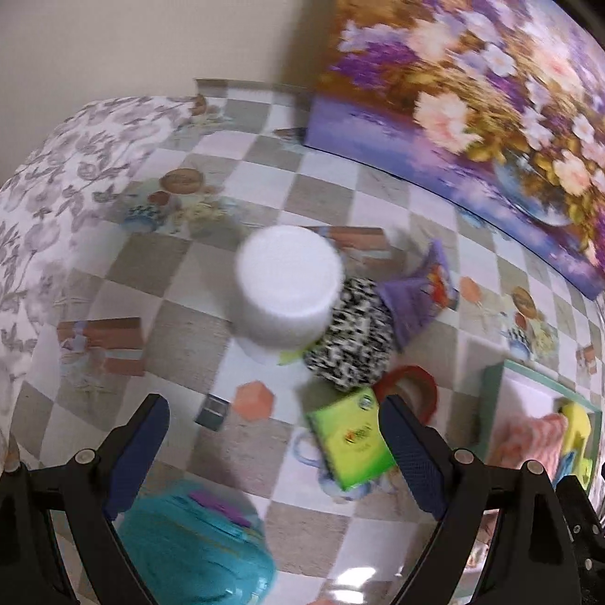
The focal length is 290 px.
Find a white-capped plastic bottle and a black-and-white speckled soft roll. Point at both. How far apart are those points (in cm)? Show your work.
White-capped plastic bottle: at (290, 298), depth ≈ 12.4 cm
Black-and-white speckled soft roll: at (347, 344), depth ≈ 19.1 cm
Gap across the image ≈ 5.1 cm
Depth gap = 19.1 - 12.4 = 6.7 cm
Straight-line distance = √(gap across the image² + depth gap²) = √(5.1² + 6.7²) = 8.4 cm
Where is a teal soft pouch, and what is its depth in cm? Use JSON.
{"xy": [194, 545], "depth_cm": 9.7}
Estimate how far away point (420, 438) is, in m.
0.077
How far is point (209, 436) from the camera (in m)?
0.194
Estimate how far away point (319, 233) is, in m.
0.258
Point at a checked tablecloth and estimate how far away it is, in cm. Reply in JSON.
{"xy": [161, 288], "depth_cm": 23.1}
